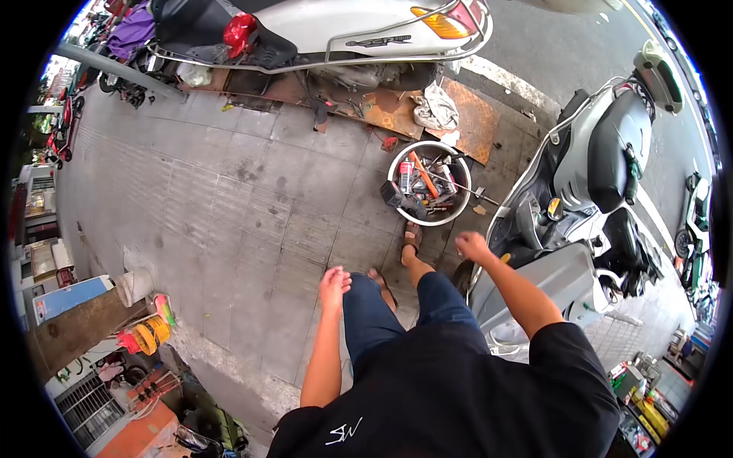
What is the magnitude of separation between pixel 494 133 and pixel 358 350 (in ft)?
4.141

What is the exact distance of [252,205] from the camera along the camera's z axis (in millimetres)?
1275

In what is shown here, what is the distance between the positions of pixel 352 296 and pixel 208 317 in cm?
144.0

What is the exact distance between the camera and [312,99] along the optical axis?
1.042 metres

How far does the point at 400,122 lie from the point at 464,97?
407mm

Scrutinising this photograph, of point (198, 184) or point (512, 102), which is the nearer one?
point (512, 102)

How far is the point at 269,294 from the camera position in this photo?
1331 millimetres

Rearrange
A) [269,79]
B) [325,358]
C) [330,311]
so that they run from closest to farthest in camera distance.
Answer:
[325,358]
[330,311]
[269,79]

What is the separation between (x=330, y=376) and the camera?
1.364ft

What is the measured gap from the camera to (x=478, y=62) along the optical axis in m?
1.109

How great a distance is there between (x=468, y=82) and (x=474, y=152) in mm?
511

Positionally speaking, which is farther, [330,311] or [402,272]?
[402,272]

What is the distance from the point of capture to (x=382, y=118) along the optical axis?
41.72 inches

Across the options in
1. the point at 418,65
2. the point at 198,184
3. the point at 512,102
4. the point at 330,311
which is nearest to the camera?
the point at 330,311

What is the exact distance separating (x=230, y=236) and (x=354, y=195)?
0.833 metres

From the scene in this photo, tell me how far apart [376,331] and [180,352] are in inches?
83.55

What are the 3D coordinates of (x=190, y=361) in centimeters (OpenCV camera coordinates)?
(-166.1, 123.7, 142.2)

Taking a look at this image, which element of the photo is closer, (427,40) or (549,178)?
(427,40)

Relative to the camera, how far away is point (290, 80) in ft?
3.325

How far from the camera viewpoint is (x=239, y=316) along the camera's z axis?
1.376 metres

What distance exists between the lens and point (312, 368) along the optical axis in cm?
42.8

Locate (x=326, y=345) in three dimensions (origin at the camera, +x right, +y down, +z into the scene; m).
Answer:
(-0.096, 0.260, 0.468)

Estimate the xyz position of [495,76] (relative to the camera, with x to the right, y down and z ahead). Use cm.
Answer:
(80.9, -97.7, 111.4)
